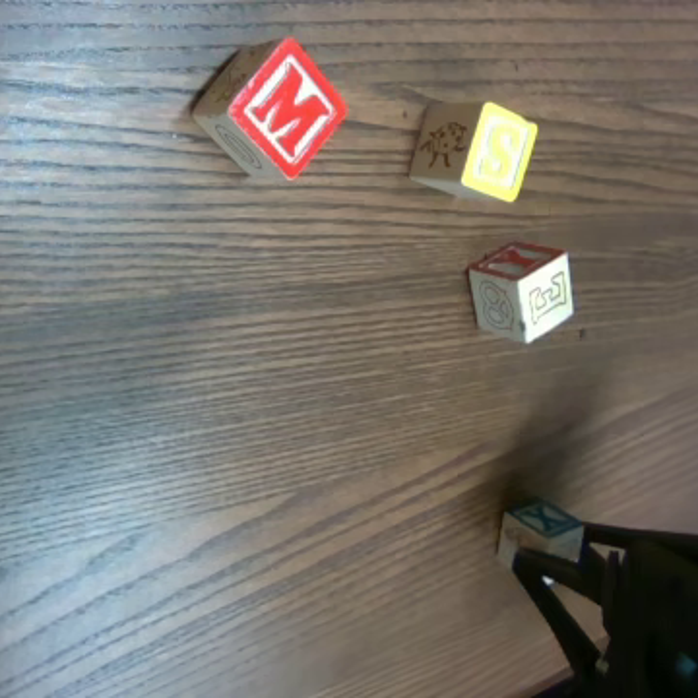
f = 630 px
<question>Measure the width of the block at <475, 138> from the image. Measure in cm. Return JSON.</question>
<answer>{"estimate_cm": 4}</answer>
